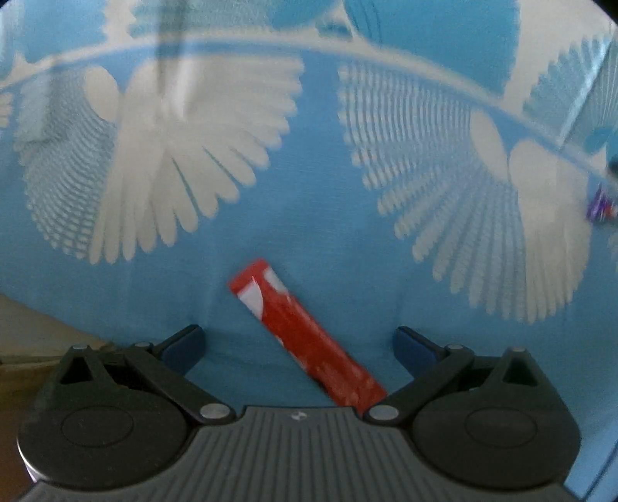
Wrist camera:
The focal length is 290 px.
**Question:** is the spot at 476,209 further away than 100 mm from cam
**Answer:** Yes.

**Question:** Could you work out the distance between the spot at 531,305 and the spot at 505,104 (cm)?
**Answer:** 15.1 cm.

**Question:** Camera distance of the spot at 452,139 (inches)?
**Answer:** 6.2 in.

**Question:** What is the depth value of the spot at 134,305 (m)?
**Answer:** 0.138 m.

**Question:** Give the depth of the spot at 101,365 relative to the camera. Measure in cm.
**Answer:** 6.8 cm.

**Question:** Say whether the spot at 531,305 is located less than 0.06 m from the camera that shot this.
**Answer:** No.

